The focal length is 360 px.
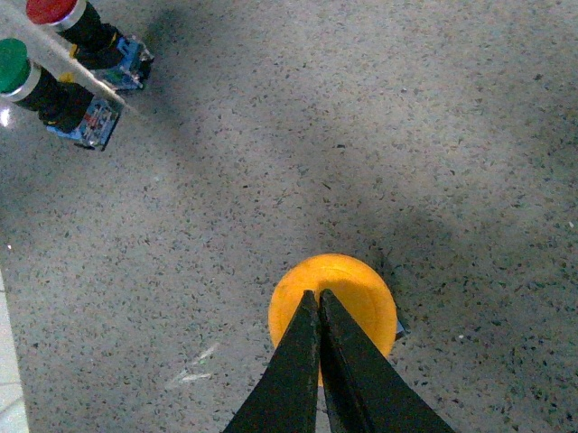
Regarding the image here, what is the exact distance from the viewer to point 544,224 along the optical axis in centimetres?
15.8

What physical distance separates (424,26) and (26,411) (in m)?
0.32

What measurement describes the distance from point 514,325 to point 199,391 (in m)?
0.15

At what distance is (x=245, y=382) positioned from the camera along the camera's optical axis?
6.94 inches

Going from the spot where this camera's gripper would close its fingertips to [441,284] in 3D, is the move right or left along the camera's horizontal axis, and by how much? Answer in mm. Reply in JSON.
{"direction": "right", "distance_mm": 62}

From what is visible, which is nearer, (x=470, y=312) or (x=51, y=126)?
(x=470, y=312)

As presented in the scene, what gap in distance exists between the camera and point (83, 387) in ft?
0.66

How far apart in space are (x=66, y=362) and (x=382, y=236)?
195mm

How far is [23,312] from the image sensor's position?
229 mm

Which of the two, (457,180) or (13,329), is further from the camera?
(13,329)

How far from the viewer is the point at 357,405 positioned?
0.210ft

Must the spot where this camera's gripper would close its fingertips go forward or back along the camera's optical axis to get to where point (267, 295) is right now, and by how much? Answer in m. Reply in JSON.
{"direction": "forward", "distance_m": 0.086}

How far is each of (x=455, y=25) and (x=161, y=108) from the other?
7.57 inches

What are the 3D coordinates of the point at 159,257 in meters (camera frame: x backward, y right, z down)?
(-0.212, -0.077, 0.022)

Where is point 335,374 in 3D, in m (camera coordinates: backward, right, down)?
(-0.079, 0.010, 0.034)

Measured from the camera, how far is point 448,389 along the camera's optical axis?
15.0 centimetres

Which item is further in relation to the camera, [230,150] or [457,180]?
[230,150]

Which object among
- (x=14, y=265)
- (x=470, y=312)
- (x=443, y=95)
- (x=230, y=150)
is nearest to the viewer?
(x=470, y=312)

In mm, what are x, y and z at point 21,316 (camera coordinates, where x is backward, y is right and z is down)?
(-229, -172, 61)

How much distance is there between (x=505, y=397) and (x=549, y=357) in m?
0.02

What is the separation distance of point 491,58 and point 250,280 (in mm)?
175

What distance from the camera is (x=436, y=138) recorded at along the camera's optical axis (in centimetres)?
18.6

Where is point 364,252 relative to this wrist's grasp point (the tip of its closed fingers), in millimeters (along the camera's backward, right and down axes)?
(-78, 29, -7)

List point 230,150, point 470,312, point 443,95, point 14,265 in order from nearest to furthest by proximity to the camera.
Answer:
point 470,312, point 443,95, point 230,150, point 14,265

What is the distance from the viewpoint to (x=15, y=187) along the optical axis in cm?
26.7

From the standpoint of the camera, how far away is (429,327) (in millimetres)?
160

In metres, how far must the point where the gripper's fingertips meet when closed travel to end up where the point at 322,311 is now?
0.01
